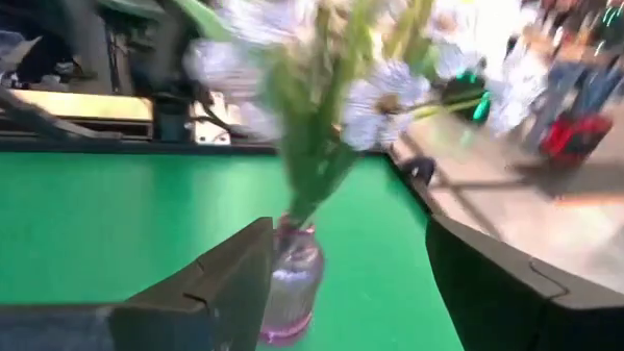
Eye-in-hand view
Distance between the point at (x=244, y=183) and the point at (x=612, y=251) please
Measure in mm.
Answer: Close to 2469 mm.
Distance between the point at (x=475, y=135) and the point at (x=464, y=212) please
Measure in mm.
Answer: Close to 1245 mm.
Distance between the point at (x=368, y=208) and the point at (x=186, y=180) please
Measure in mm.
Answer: Close to 264 mm.
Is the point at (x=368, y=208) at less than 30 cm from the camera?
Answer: no
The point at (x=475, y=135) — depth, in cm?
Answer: Depth: 303.4 cm.
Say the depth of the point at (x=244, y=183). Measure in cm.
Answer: Maybe 49.4 cm.
